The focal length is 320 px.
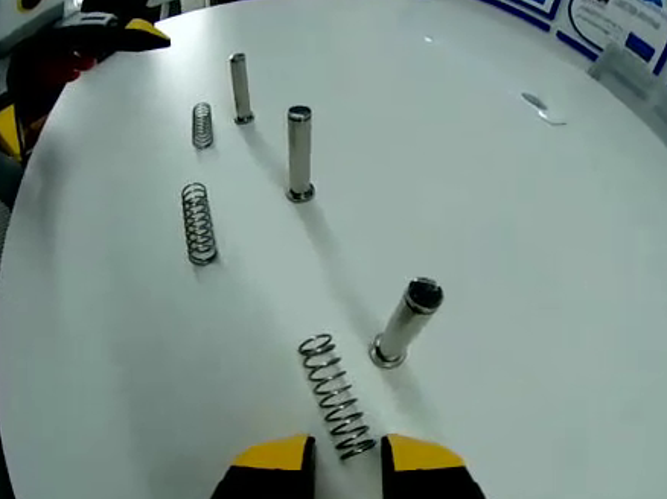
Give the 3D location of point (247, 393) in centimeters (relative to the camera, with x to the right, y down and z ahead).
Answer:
(-3.8, 6.1, 12.4)

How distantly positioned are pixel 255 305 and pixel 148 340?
0.058m

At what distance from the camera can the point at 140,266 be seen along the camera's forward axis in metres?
0.157

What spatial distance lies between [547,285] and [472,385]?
0.087m

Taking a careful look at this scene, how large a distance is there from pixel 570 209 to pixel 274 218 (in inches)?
9.02

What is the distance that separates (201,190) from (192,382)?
11.8 centimetres

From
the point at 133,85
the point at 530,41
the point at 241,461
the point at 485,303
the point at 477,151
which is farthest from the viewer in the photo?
the point at 530,41

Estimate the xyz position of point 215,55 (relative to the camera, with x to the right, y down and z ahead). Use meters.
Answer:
(-0.150, -0.251, 0.337)

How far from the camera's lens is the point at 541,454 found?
108 mm

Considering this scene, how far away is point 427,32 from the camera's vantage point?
454 mm

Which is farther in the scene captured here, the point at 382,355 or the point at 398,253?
the point at 398,253

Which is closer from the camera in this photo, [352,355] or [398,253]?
[352,355]

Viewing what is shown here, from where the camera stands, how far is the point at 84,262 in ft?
0.514

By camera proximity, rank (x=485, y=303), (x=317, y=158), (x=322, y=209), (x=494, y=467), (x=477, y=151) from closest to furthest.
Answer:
(x=494, y=467)
(x=485, y=303)
(x=322, y=209)
(x=317, y=158)
(x=477, y=151)

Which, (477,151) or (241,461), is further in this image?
(477,151)

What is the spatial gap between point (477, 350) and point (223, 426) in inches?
4.85

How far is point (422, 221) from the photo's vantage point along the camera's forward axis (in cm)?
18.6

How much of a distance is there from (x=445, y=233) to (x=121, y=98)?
36.8cm

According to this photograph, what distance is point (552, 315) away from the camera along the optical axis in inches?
6.06

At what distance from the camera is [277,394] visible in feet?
0.410

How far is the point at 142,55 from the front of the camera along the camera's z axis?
37.2 cm

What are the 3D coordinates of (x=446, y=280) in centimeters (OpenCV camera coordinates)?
(6.0, 1.6, 16.3)

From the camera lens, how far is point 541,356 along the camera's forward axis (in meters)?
0.139
